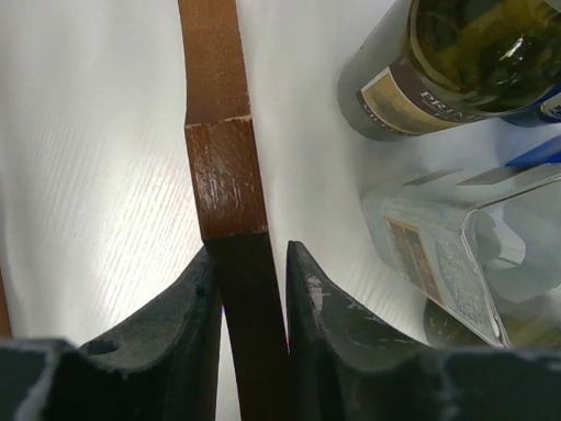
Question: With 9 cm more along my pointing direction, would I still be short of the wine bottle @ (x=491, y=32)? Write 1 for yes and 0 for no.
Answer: 0

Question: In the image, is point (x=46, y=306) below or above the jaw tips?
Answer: below

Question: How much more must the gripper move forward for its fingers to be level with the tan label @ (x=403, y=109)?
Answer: 10.3 cm

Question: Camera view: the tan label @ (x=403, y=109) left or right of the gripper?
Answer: right

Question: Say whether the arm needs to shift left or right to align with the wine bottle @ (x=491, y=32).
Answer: right

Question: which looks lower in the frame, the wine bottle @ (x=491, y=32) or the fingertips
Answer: the fingertips

